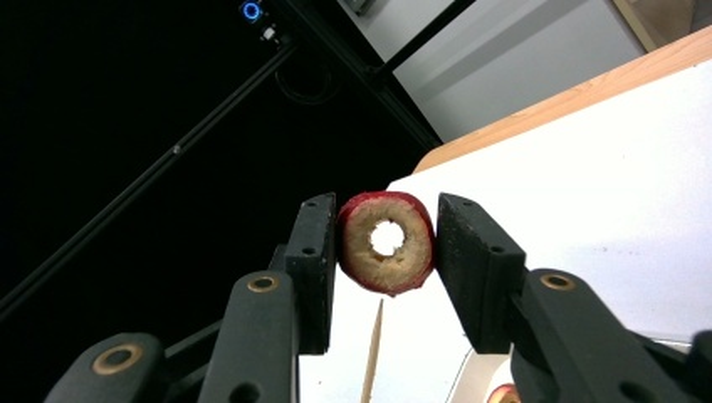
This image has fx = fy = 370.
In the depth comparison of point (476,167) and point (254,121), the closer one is point (476,167).
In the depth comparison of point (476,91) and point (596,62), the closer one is point (596,62).
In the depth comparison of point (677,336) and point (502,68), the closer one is point (677,336).
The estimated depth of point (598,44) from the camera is 1.29m.
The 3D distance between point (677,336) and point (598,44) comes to 1.48m.
